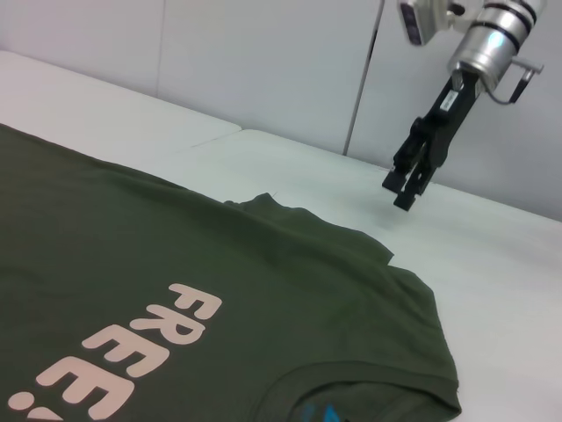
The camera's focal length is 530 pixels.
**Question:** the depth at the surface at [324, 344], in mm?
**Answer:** approximately 399 mm

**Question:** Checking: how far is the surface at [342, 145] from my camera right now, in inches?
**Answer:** approximately 34.3 in

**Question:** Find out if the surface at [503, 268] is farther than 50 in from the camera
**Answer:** no

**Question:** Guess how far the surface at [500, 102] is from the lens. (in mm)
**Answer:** approximately 717 mm

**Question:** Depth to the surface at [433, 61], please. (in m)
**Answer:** approximately 0.780 m

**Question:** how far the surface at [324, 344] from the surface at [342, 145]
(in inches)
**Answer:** approximately 20.6 in

